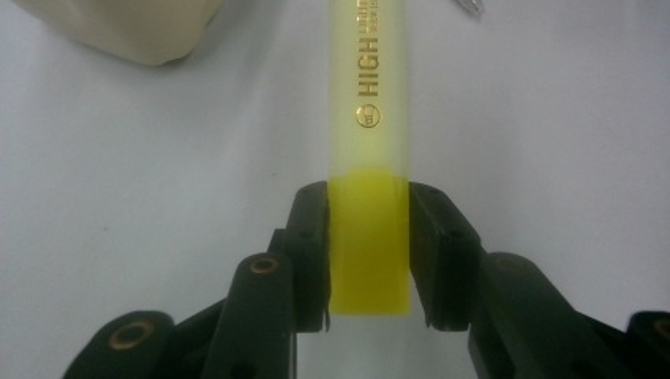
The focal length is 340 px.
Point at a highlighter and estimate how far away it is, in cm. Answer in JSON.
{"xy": [368, 187], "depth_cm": 8.1}
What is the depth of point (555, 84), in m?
0.168
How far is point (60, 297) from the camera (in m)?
0.129
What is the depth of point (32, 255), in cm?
13.2
